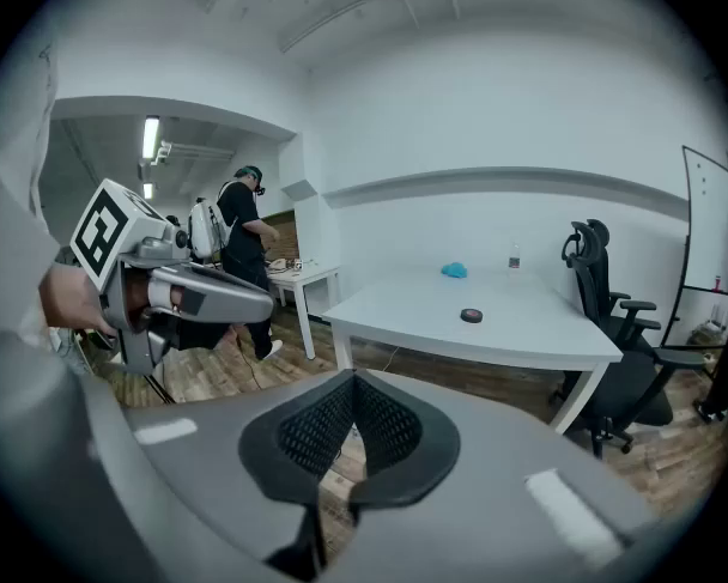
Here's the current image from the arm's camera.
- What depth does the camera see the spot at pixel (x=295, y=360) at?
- The spot at pixel (x=295, y=360) sits about 145.0 cm away.
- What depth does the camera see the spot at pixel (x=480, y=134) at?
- The spot at pixel (x=480, y=134) sits about 88.9 cm away.
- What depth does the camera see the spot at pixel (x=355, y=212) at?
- The spot at pixel (x=355, y=212) sits about 167.8 cm away.
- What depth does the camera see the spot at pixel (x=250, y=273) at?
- The spot at pixel (x=250, y=273) sits about 119.5 cm away.
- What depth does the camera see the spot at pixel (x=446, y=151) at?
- The spot at pixel (x=446, y=151) sits about 104.3 cm away.
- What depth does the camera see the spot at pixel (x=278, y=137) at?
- The spot at pixel (x=278, y=137) sits about 133.2 cm away.
